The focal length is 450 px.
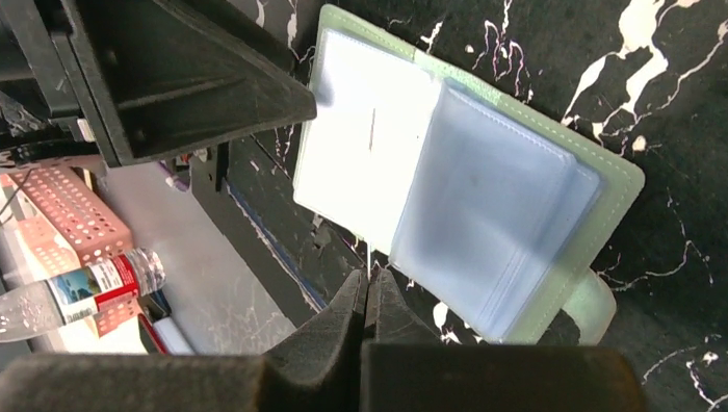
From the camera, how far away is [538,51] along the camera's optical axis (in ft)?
0.507

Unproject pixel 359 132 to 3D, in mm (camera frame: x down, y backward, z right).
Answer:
(-34, -215, -2)

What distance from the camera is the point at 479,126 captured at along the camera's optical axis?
0.166 metres

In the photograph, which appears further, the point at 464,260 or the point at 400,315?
the point at 464,260

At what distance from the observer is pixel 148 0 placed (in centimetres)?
16.7

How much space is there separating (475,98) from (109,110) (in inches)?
5.31

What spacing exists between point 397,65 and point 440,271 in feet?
0.302

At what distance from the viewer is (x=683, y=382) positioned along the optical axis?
0.144 metres

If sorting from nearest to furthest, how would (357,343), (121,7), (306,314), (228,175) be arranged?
(357,343)
(121,7)
(306,314)
(228,175)

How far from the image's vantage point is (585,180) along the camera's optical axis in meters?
0.145

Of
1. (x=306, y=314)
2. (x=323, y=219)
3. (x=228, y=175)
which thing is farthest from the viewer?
(x=228, y=175)

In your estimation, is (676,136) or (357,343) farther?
(676,136)

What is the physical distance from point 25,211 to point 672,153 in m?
0.944

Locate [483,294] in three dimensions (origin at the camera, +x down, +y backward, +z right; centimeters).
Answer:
(3.8, -19.0, 5.1)

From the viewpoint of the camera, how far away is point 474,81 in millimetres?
173

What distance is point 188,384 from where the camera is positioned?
0.032 meters

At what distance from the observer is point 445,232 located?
0.640 ft

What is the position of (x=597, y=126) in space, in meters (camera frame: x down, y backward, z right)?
(-0.026, -0.145, 0.077)

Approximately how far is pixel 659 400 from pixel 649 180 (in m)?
0.081

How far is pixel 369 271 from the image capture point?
0.870 ft

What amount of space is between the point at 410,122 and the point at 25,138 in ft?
0.918

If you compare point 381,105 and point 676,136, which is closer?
point 676,136

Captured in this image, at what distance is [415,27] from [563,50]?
0.219ft
